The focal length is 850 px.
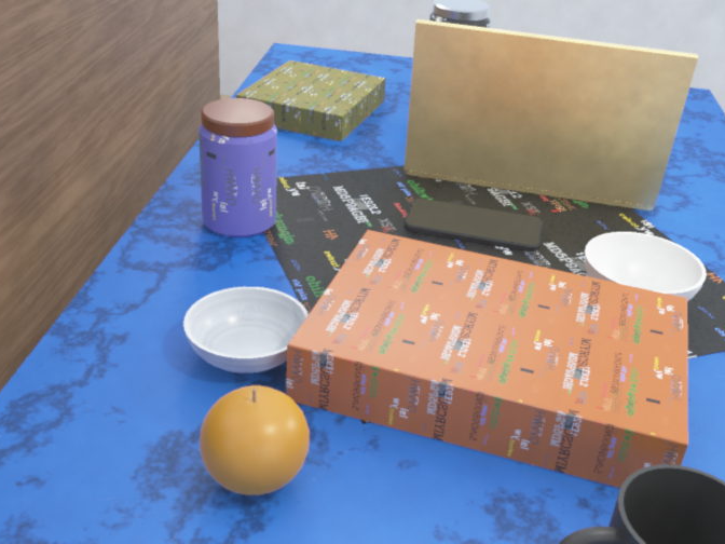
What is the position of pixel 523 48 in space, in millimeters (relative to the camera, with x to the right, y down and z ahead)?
(175, -243, 918)

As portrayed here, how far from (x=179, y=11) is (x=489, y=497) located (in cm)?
94.1

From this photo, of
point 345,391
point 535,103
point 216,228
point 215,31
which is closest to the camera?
point 345,391

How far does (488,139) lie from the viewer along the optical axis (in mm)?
991

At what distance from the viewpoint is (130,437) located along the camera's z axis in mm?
631

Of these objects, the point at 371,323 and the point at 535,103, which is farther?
the point at 535,103

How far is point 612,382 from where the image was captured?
2.064 ft

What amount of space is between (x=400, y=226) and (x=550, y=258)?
16.6cm

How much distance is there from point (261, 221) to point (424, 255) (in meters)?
0.200

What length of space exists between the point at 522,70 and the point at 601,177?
0.528 feet

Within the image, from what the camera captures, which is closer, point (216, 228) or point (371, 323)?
point (371, 323)

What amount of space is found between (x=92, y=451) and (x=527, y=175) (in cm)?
60.3

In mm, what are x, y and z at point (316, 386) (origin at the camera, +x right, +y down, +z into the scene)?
(-35, 89, 657)

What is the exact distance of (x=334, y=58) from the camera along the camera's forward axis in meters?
1.419

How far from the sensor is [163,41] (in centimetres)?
122.2

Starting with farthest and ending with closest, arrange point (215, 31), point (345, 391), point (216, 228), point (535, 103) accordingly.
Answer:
point (215, 31), point (535, 103), point (216, 228), point (345, 391)

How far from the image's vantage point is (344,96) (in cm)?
116.5

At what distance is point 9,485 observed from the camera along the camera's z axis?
585mm

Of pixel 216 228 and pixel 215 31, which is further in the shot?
pixel 215 31

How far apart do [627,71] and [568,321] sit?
0.353 metres

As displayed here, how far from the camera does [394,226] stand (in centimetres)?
93.2

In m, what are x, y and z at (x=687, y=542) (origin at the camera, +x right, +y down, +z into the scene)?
(0.212, 0.176, 0.549)

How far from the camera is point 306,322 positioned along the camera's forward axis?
67.2 cm
